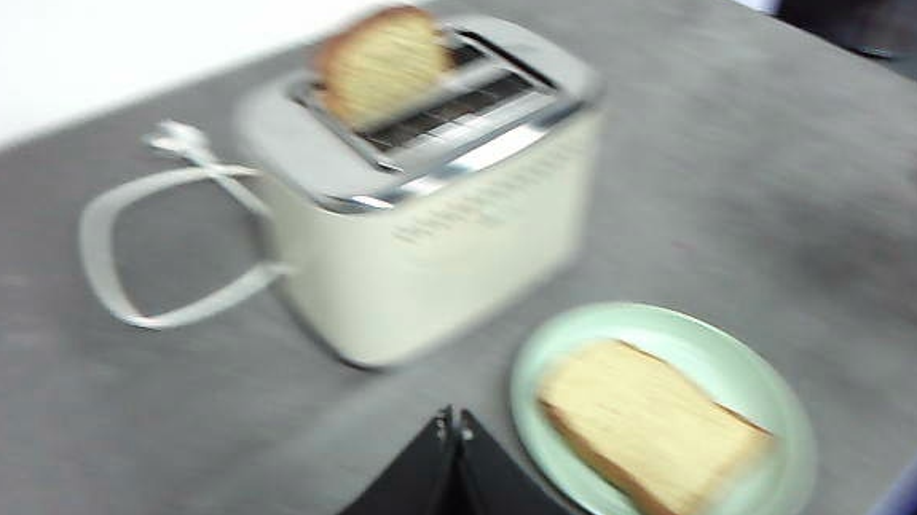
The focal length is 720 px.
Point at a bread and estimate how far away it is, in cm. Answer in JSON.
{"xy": [635, 418], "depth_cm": 52.6}
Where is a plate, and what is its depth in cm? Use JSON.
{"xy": [766, 498], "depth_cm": 50.6}
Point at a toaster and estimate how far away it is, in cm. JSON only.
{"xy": [418, 222], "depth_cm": 46.3}
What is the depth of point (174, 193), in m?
0.713
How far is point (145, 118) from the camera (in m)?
0.793
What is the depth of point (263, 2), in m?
0.862
